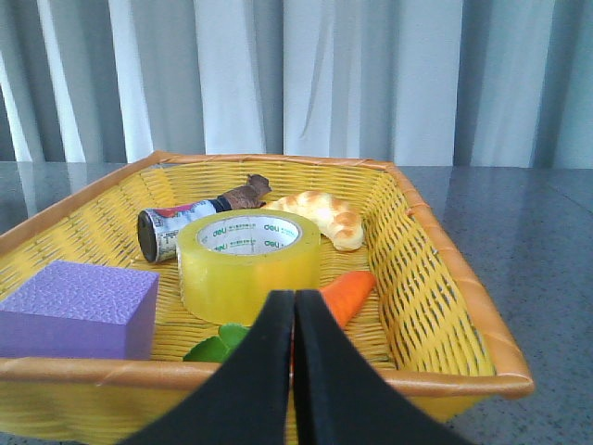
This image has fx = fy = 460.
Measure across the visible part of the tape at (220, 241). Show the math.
Physical span ≈ 10.2 cm
Edges: (179, 267), (319, 267)
Apparent span = 319 − 179 = 140 px
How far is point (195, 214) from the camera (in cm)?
41.0
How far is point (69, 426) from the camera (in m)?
0.215
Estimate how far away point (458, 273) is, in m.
0.254
